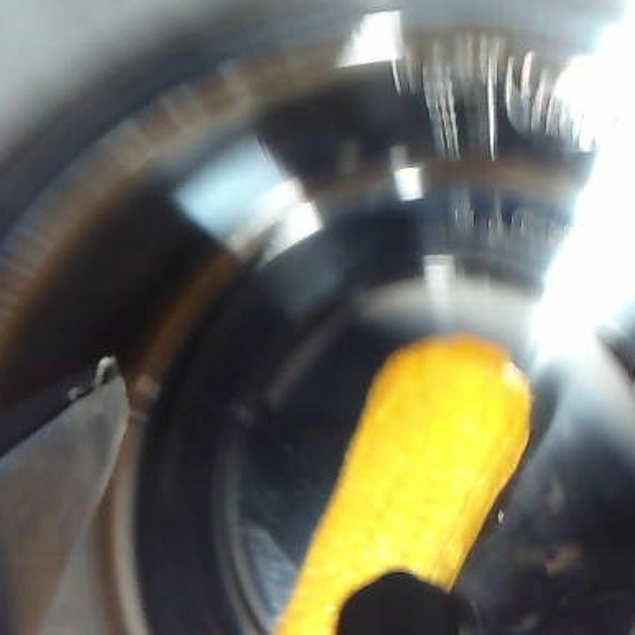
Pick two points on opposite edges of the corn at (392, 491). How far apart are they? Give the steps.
Actual size ≈ 3.6 cm
Opposite edges: (341, 472), (480, 526)
Size in the image = √((480 - 341)² + (526 - 472)²) = 149 px
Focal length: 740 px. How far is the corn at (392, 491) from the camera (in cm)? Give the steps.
Distance = focal length · actual size / size in the image = 740 · 3.6 / 149 = 17.9 cm
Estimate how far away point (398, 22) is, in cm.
18.6
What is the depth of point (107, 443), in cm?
12.1
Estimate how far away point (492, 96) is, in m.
0.201
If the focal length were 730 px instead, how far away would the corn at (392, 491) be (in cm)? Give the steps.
Distance = focal length · actual size / size in the image = 730 · 3.6 / 149 = 17.6 cm
